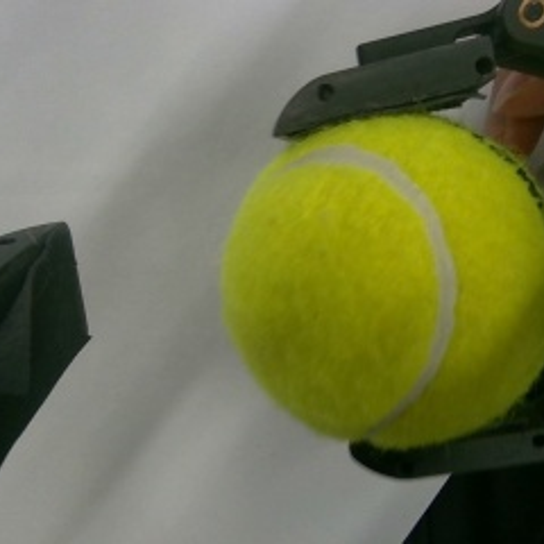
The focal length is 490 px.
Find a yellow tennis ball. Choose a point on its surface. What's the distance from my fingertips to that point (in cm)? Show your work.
Where the fingertips would meet: pixel (321, 250), depth: about 10.8 cm
Yellow tennis ball: pixel (393, 277), depth: about 8.1 cm
Ahead = object depth - fingertip depth = 8.1 - 10.8 = -2.7 cm
Right of the fingertips: about 1.1 cm
Down from the fingertips: about 0.6 cm
Straight-line distance = sqrt(ahead^2 + right^2 + down^2) = sqrt((-2.7)^2 + 1.1^2 + 0.6^2) = 3.0 cm
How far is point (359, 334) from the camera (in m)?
0.084
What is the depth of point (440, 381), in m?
0.086
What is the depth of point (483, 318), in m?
0.083
